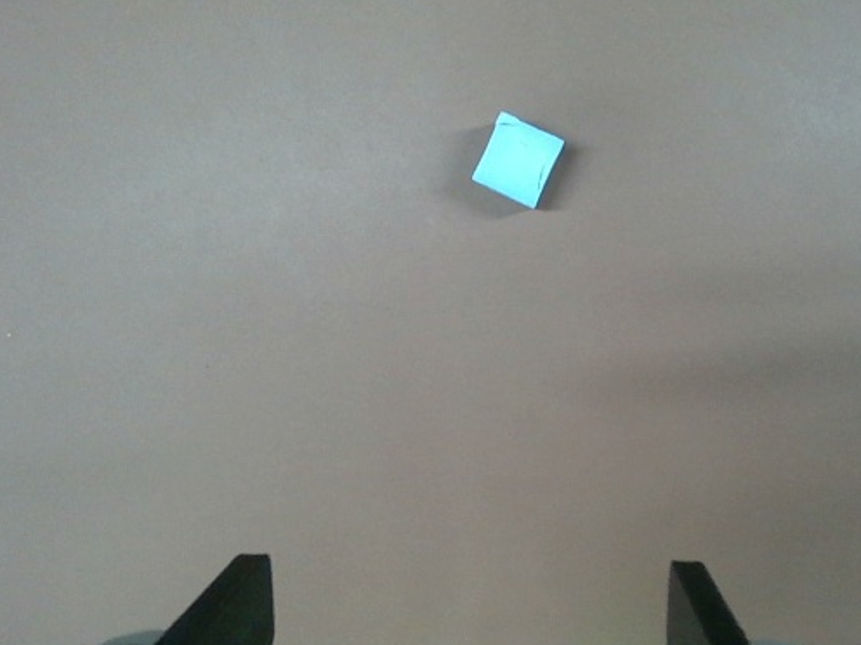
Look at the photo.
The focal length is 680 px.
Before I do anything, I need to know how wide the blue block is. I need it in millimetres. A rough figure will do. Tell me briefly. Around 57 mm, I'd say.
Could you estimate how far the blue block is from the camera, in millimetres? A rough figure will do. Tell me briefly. I'd estimate 568 mm.
